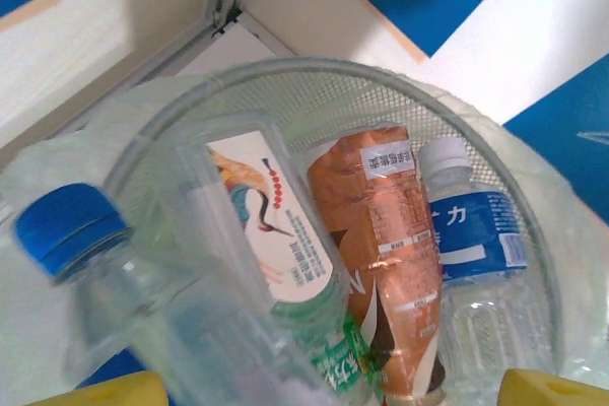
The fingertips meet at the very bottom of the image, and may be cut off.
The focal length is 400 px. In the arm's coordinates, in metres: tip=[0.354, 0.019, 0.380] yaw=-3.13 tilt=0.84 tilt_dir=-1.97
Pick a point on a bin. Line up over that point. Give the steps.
Bin: at (529, 203)
Going straight down, the gripper lands at: (258, 383)
Gap right in the image ≈ 0.172 m
Gap up in the image ≈ 0.104 m
Image right, in the arm's axes = (cos(yaw), sin(yaw)) = (cos(-3.13), sin(-3.13)) = (-1.000, -0.012)
Image up, in the arm's axes = (-sin(yaw), cos(yaw)) = (0.012, -1.000)
Move = gap right × image right + gap up × image up = 0.172 × (-1.000, -0.012) + 0.104 × (0.012, -1.000) = (-0.171, -0.106) m
Goal = tip + move = (0.354, 0.019) + (-0.171, -0.106) = (0.183, -0.087) m
Length of the move = √((-0.171)² + (-0.106)²) = 0.201 m
Lined up already (within 0.02 m)? 0.201 ≥ 0.02, so no
